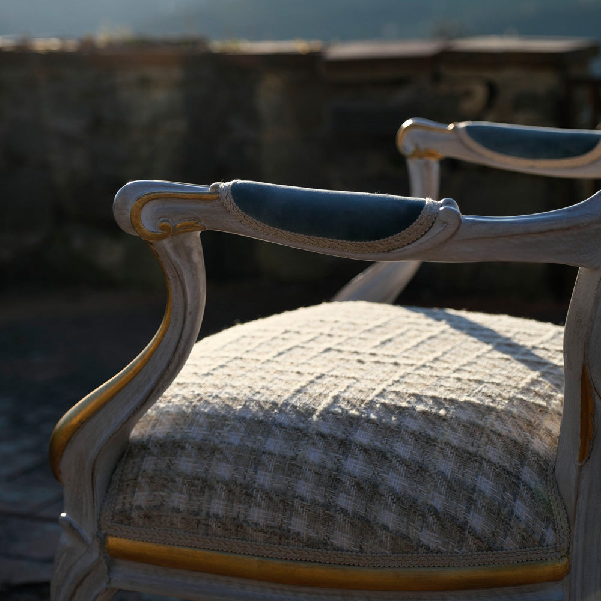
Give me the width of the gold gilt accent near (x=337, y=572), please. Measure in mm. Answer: About 22 mm.
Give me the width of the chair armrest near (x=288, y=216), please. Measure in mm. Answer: About 55 mm.
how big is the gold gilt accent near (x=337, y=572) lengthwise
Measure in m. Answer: close to 0.456 m
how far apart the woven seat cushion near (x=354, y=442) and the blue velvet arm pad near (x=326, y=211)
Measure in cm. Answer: About 25.3 cm, straight-line.
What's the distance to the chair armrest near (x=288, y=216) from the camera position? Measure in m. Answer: 1.001 m.
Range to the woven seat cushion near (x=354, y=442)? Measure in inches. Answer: Looks like 43.0 in.
